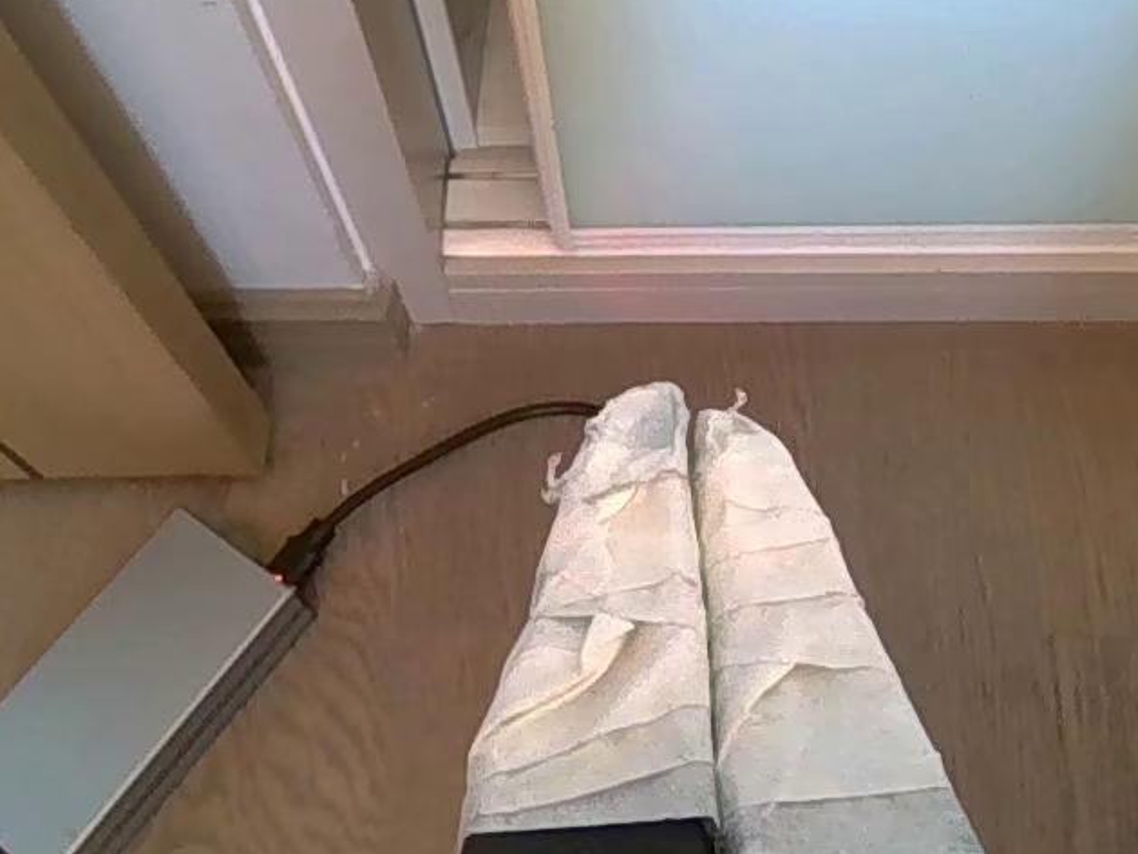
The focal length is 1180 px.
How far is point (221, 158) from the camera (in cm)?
65.2
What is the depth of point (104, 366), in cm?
64.0
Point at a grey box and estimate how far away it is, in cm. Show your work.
Pixel: (78, 757)
Opposite edges: (1, 846), (243, 557)
Size in the image = √((243 − 1)² + (846 − 557)²) = 377 px
Physical size ≈ 20.3 cm
Depth = focal length × physical size ÷ size in the image = 1180 × 20.3 ÷ 377 = 63.5 cm
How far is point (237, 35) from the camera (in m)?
0.569
